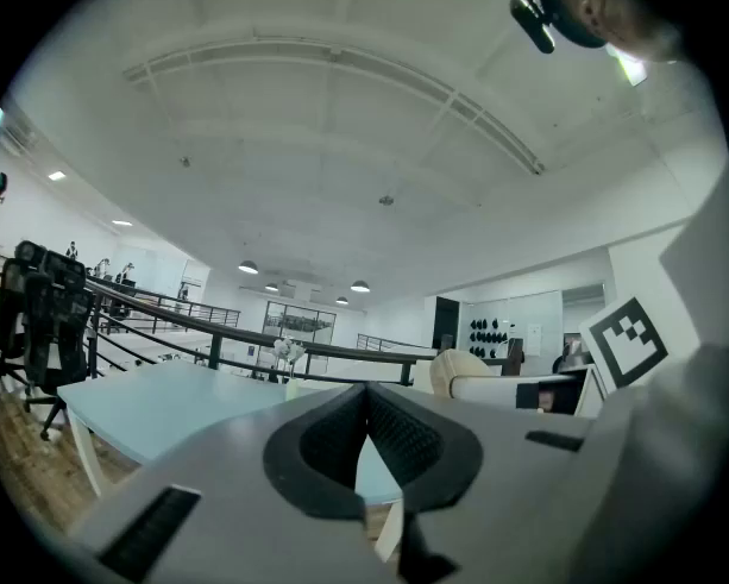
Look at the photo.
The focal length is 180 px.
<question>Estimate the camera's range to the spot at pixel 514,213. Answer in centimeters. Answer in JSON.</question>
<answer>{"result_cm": 203.1}</answer>
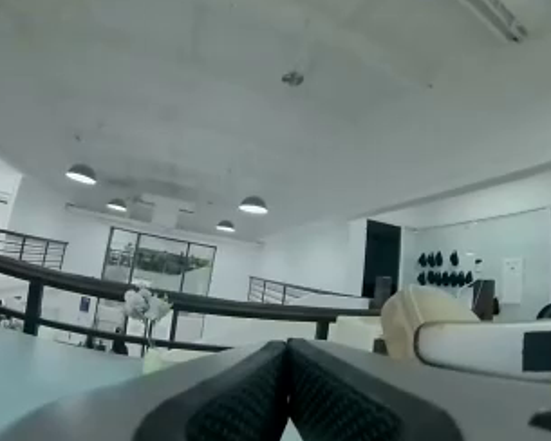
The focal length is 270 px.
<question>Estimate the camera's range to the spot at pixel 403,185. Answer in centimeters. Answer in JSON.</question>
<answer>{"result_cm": 297.6}</answer>
